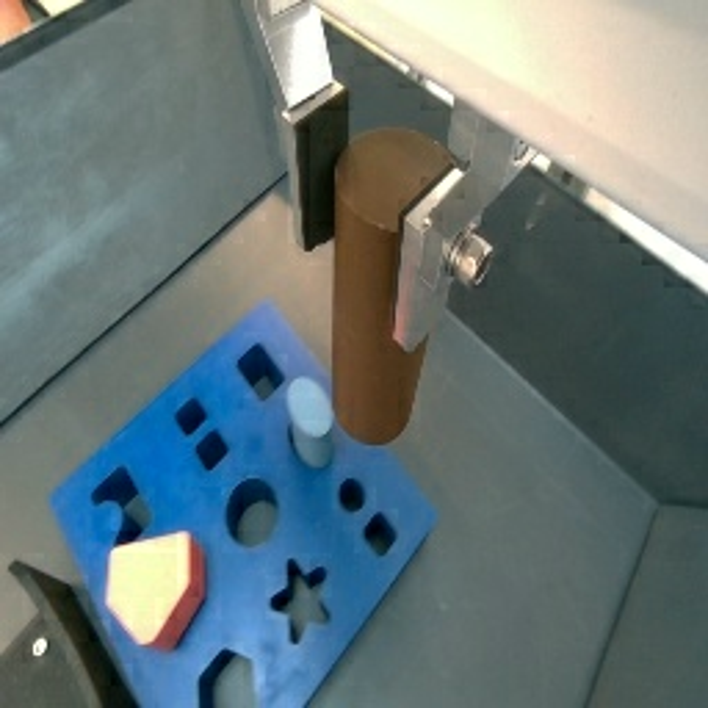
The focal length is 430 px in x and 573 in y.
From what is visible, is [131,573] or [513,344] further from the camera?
[513,344]

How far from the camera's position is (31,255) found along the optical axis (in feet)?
1.42

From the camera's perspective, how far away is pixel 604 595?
1.251 ft

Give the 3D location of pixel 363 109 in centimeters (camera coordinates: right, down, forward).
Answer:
(1.9, -20.2, 47.3)

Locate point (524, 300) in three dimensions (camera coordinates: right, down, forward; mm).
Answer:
(178, -40, 430)

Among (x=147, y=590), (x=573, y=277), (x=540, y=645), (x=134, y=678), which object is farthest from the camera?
(x=573, y=277)

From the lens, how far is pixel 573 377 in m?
0.42

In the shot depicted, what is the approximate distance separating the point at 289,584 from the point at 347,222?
0.27m

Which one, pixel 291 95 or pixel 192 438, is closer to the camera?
pixel 291 95

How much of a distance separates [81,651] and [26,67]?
1.353ft

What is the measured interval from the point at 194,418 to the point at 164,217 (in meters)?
0.20

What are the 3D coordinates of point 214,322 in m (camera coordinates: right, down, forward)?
(-0.148, -0.027, 0.483)

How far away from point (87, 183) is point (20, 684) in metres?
0.35

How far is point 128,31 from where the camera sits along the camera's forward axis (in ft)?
1.54

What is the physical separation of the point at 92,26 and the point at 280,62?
45.8cm

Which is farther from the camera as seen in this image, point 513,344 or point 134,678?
point 513,344

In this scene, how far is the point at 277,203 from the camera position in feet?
1.83

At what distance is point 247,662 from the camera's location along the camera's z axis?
34.9 centimetres

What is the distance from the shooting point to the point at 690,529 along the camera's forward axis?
0.38m

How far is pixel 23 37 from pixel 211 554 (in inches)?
16.87

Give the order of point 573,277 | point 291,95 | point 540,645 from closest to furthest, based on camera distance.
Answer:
point 291,95
point 540,645
point 573,277

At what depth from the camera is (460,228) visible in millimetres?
109

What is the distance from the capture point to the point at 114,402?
0.44m
